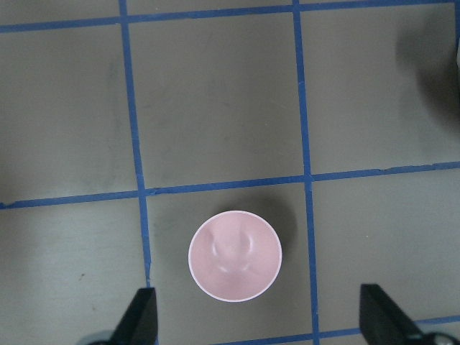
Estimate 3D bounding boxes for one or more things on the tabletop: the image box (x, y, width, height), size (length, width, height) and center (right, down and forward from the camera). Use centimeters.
pink bowl: [188, 211, 94, 91]; [11.9, 11.4, 4.3]; [0.7, 11.2, 45.8] cm

